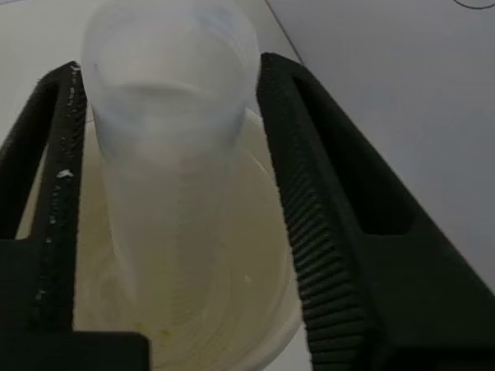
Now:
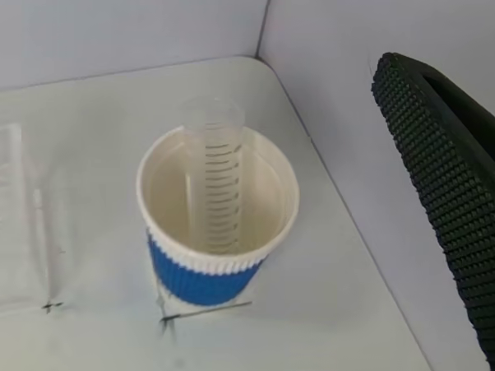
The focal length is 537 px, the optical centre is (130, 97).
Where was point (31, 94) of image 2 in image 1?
out of view
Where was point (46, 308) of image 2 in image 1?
out of view
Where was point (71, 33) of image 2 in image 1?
out of view
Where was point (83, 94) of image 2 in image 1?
out of view
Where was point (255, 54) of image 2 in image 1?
out of view
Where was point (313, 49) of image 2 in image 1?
out of view
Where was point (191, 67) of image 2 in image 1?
out of view
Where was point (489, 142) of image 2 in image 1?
on the gripper
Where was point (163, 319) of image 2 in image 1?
out of view
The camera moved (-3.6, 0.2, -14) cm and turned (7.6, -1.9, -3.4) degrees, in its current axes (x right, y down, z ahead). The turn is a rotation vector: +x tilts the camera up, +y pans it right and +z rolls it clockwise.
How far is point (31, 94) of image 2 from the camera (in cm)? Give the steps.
In image 1: out of view, so can't triangulate
Estimated depth ≈ 42.5 cm
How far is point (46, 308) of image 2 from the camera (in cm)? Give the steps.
In image 1: out of view, so can't triangulate
Estimated depth ≈ 31.1 cm
